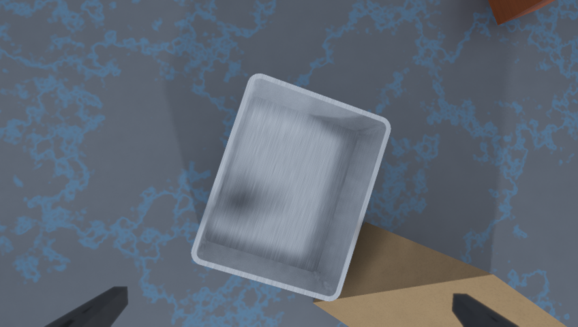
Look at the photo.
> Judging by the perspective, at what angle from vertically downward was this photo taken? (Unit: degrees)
8°
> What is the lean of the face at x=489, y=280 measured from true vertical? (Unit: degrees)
27°
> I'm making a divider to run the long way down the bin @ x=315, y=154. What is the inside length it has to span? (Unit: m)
0.14 m
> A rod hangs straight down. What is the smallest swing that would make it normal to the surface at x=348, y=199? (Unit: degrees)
90°
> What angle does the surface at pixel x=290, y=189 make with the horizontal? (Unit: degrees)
0°
